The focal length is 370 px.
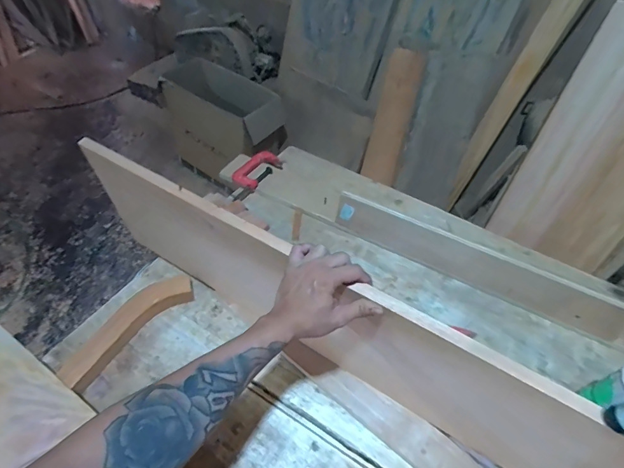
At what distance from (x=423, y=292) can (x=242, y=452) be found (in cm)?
52.8

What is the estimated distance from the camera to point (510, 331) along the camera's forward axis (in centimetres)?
84.8

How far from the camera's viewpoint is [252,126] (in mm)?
1761

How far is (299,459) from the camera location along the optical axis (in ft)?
2.163

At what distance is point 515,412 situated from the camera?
63.4 centimetres

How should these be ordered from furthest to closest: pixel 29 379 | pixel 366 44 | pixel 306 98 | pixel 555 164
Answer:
pixel 306 98, pixel 366 44, pixel 555 164, pixel 29 379

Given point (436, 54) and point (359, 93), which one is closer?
point (436, 54)

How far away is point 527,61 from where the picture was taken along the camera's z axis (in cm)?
154.6

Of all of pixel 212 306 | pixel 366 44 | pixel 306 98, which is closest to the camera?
pixel 212 306

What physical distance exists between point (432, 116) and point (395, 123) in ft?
0.531

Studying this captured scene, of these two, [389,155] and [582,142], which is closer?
[582,142]

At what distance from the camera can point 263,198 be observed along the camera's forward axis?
41.85 inches

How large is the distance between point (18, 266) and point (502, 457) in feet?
6.762

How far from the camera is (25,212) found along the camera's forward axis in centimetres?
203.2

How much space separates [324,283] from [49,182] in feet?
7.262

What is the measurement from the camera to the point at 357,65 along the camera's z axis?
1793mm

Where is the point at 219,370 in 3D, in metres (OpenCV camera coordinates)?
(-0.105, 0.154, 0.422)

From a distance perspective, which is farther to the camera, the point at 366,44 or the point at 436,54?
the point at 366,44

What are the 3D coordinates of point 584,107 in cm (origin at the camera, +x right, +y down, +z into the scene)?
(101.0, -47.1, 140.1)

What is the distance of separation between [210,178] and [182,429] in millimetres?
2049

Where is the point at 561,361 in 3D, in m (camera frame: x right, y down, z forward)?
(0.538, 0.275, 0.814)

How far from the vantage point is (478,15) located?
4.950 ft

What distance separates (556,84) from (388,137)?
30.27 inches
